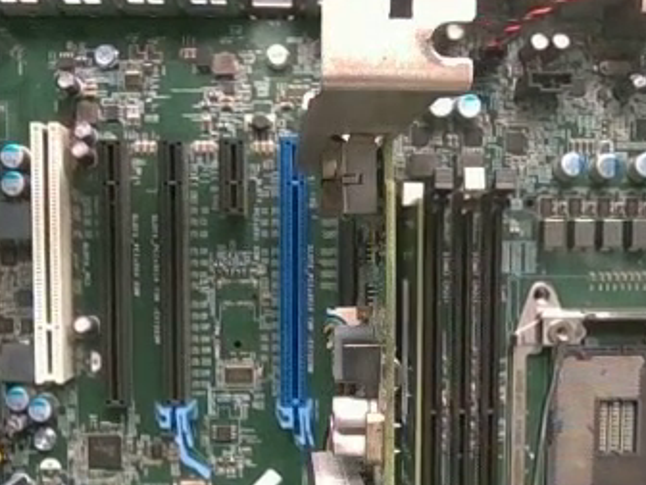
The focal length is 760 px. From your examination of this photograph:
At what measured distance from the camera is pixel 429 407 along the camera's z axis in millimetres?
262

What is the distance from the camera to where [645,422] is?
0.269m

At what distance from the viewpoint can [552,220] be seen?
0.263 m

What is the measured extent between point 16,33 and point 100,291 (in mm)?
92

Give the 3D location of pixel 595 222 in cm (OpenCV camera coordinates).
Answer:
(9.5, -0.7, 26.7)

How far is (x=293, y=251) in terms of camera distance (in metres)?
0.258

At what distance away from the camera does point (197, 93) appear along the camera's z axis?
0.263 m

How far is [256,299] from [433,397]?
0.231 feet

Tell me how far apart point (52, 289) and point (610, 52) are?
0.683ft

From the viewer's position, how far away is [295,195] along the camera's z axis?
0.846 ft

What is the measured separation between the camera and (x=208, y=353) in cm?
26.1

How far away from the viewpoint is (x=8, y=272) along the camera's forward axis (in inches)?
10.12

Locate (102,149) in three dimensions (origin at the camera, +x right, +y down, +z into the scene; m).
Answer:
(-0.074, -0.031, 0.254)

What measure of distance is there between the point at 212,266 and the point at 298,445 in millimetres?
69
